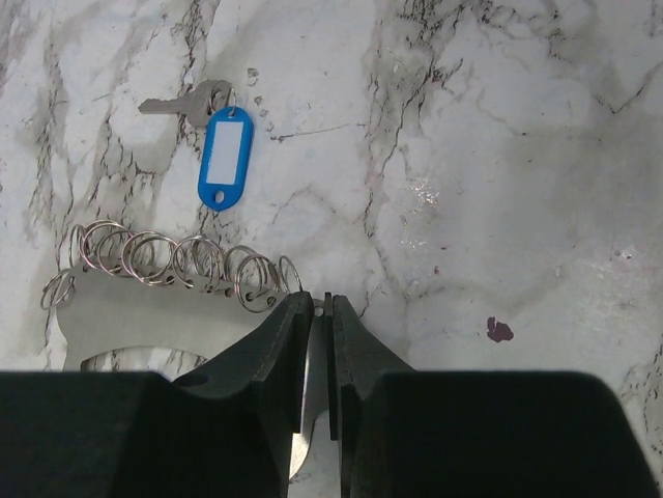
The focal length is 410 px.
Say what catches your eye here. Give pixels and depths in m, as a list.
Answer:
- blue tag (227, 158): 0.185 m
- flat grey metal plate (114, 310): 0.189 m
- silver key (177, 104): 0.202 m

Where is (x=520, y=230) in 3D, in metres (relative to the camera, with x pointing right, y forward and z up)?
(0.067, 0.146, 0.008)

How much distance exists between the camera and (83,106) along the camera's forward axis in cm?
22.4

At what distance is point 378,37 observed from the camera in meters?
0.178

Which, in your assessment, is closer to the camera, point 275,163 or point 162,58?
point 275,163

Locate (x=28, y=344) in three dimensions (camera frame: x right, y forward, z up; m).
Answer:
(-0.156, 0.204, -0.046)

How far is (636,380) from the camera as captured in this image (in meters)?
0.128

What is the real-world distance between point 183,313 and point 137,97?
0.121 m

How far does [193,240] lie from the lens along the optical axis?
0.610 ft

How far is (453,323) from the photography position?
14.7cm

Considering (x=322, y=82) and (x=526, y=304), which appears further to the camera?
(x=322, y=82)

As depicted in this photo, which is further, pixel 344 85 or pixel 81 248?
pixel 81 248

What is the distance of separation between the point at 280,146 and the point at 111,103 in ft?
0.356

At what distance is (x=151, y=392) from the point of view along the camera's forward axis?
0.120ft

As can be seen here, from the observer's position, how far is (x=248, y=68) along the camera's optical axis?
7.68 inches

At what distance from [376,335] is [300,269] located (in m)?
0.041

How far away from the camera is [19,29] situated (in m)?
0.253

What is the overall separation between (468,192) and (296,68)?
0.322 ft
